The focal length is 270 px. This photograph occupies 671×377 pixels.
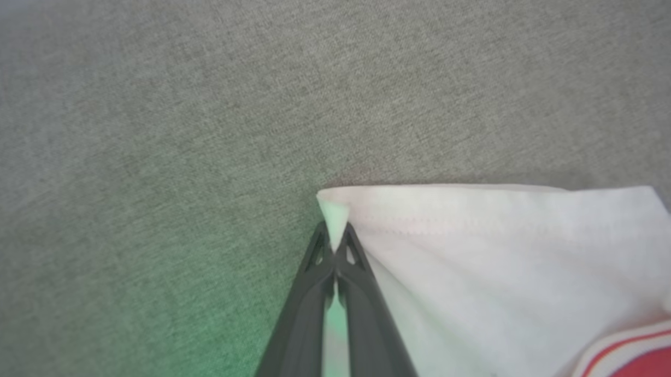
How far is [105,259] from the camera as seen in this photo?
0.340 ft

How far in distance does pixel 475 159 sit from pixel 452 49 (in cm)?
4.8

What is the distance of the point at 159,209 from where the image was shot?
10.5cm

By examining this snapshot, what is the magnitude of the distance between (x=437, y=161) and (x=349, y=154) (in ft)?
0.12

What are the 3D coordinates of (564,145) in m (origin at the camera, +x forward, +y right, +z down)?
(0.111, 0.098, -0.019)

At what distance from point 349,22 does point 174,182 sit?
98mm

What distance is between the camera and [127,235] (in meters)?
0.10

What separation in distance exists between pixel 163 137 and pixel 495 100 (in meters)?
0.14

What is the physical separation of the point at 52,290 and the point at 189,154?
7.7 cm

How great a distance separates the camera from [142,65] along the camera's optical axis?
0.346ft

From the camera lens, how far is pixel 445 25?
11.1 centimetres

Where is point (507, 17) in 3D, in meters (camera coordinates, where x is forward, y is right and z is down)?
(0.111, 0.075, -0.074)

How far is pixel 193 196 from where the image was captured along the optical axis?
0.347 feet

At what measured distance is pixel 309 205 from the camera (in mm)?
107

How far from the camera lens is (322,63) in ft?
0.36

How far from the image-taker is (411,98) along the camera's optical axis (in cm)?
10.9

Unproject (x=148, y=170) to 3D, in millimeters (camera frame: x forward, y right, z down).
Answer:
(105, -74, -7)

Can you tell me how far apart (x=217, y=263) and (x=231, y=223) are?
0.02 metres
